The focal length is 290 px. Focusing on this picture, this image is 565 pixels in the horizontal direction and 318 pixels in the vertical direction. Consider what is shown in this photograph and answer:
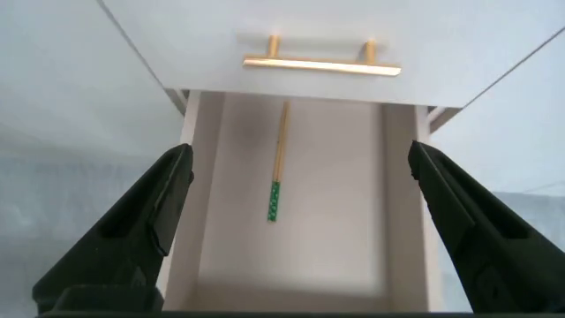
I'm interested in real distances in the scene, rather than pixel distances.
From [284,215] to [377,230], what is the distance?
0.563ft

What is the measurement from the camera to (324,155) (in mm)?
559

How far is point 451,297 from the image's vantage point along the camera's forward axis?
31.01 inches

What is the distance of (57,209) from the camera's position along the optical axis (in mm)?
901

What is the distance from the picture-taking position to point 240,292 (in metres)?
0.506

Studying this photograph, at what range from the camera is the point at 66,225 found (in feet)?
2.901

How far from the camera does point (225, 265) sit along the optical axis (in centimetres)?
51.5

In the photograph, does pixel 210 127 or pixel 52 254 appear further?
pixel 52 254

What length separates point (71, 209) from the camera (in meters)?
0.902

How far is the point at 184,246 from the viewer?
43.1 centimetres

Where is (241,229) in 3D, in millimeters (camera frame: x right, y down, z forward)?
(-74, 129, 533)

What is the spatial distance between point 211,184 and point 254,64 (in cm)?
33.1

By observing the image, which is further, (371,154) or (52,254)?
(52,254)

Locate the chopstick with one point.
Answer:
(277, 163)

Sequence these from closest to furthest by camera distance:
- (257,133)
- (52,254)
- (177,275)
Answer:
1. (177,275)
2. (257,133)
3. (52,254)

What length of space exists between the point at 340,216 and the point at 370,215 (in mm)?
56

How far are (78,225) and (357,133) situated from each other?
882mm

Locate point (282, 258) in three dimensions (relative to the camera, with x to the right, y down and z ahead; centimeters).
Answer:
(0.1, 17.9, 52.0)
